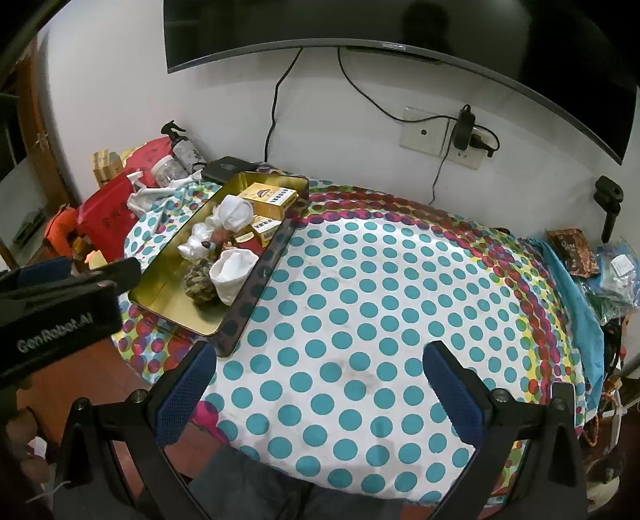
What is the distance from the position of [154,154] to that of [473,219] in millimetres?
839

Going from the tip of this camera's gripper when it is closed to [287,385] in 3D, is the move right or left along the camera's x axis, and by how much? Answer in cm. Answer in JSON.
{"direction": "left", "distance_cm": 3.6}

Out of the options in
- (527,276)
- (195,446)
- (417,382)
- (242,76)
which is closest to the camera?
(417,382)

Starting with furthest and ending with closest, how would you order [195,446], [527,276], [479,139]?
[195,446] > [527,276] > [479,139]

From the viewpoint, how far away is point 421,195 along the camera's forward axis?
484 millimetres

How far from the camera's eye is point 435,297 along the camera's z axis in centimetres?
32.8

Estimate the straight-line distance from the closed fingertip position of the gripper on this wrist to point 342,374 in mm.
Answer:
150

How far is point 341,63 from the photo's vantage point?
1.102 ft

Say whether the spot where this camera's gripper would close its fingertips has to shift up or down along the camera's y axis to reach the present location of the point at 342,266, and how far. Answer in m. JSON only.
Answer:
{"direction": "up", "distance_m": 0.044}

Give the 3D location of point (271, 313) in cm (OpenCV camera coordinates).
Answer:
(-6.1, 5.4, 30.6)

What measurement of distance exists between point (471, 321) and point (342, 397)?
212 mm

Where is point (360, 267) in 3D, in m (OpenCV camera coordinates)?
(0.061, -0.007, 0.364)

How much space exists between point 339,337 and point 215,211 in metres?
0.29

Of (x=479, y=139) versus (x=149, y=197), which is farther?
(x=149, y=197)

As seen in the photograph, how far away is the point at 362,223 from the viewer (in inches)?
17.14

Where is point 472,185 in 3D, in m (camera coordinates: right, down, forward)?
(0.317, -0.179, 0.416)

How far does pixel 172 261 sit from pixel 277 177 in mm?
251

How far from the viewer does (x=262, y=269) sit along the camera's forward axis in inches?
12.15

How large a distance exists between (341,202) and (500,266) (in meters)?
0.34

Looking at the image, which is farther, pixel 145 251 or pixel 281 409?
pixel 145 251

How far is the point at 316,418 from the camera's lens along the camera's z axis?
0.730ft

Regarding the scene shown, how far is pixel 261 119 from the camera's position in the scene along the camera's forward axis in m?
0.48

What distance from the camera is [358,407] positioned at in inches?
9.06

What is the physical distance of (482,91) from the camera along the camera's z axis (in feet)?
0.91

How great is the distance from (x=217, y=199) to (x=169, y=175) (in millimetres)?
228

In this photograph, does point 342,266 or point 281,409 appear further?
point 342,266

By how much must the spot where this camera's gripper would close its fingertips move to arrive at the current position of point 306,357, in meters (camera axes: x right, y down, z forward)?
(-0.016, 0.061, 0.141)
